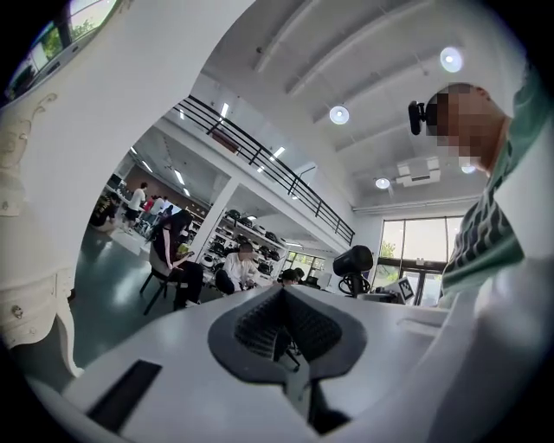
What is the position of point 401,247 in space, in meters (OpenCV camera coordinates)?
(4.558, 1.025, 3.828)

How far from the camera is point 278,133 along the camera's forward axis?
4.853m

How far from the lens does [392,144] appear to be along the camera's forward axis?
3349 millimetres

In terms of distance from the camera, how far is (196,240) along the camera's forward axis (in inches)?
90.38

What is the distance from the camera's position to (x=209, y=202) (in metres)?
6.183

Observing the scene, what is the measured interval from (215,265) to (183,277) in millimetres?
1613

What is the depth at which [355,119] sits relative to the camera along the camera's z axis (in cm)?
345.4

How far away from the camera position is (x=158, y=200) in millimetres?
4467

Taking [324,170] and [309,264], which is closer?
[324,170]

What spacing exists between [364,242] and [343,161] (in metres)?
3.597

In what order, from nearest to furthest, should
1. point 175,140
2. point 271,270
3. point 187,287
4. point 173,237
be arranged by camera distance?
1. point 173,237
2. point 187,287
3. point 175,140
4. point 271,270

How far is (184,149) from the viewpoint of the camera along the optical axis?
243.4 cm

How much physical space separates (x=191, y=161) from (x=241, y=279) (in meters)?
3.427

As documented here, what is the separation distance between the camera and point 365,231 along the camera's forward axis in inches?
201.34

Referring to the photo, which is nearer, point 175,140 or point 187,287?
point 187,287

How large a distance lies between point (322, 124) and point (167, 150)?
207.85 inches

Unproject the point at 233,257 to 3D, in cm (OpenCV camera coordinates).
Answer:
(-70.3, 56.5, 186.0)
